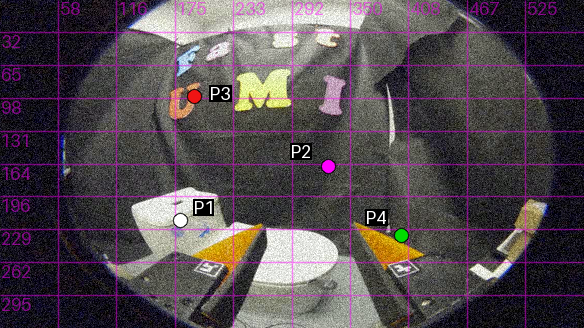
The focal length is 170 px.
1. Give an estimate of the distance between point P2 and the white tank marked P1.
approx. 95.0cm
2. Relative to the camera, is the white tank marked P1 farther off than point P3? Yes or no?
no
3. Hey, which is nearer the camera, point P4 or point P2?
point P4
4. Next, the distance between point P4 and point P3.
approx. 185.0cm
